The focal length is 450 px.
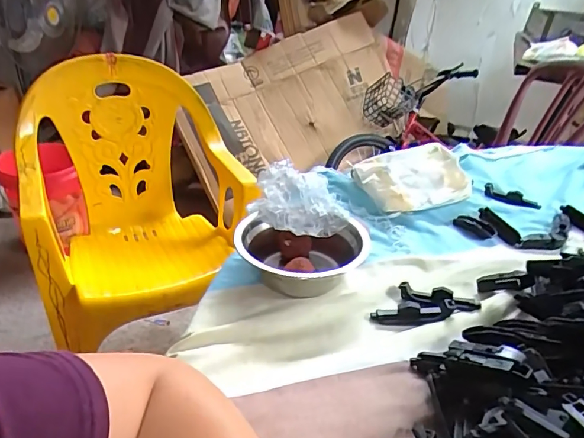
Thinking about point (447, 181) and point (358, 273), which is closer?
point (358, 273)

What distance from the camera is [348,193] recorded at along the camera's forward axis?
2.077 ft

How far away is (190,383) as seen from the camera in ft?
0.91

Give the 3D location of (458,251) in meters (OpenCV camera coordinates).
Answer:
(0.198, 0.040, 0.555)

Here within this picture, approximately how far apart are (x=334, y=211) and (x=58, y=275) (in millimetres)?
812

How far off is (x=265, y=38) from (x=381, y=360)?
2451 millimetres

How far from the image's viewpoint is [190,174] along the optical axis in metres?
2.43

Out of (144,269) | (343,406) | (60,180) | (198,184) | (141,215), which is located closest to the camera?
(343,406)

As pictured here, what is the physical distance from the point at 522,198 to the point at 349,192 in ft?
0.80

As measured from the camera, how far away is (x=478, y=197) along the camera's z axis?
0.67 m

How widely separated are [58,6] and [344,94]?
1.56 metres

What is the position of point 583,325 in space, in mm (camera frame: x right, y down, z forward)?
(228, 85, 365)

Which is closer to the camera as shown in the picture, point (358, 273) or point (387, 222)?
point (358, 273)

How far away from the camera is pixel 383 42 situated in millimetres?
2594

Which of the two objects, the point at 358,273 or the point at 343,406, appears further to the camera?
the point at 358,273

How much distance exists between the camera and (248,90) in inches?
95.81

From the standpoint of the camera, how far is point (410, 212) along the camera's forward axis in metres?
0.60

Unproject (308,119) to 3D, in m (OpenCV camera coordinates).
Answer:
(0.078, -0.477, 2.267)

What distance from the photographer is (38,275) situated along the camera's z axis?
1.03 metres

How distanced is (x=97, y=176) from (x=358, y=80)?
1.49m

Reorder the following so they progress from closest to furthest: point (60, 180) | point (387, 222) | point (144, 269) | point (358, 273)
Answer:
point (358, 273), point (387, 222), point (144, 269), point (60, 180)

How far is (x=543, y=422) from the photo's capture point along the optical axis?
0.28m

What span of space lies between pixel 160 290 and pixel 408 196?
72.5cm
